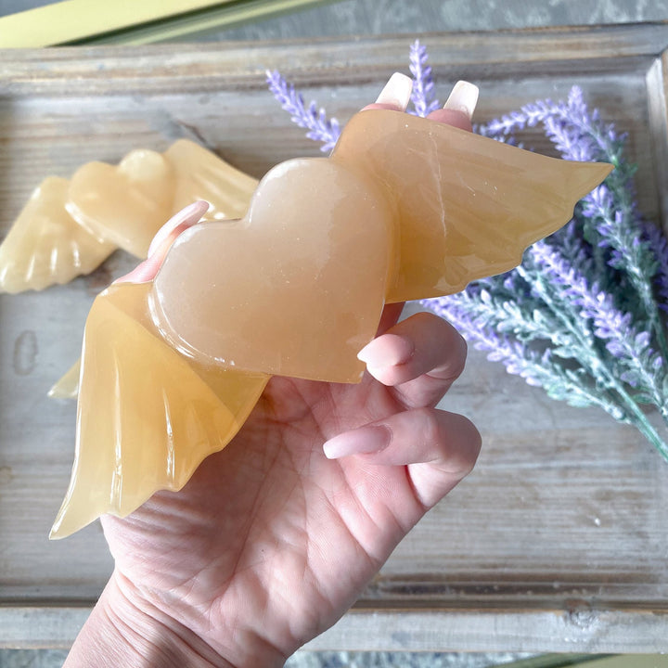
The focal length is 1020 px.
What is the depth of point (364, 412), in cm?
30.5
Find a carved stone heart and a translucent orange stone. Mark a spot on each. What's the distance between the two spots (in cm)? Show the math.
Carved stone heart: at (284, 277), depth ≈ 25.9 cm
Translucent orange stone: at (293, 291), depth ≈ 25.9 cm
Offset across the image ≈ 0.4 cm
Depth offset = 25.9 - 25.9 = 0.0 cm
Straight-line distance = √(offset across the image² + depth offset²) = √(0.4² + 0.0²) = 0.4 cm
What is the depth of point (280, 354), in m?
0.263
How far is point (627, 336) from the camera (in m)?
0.333
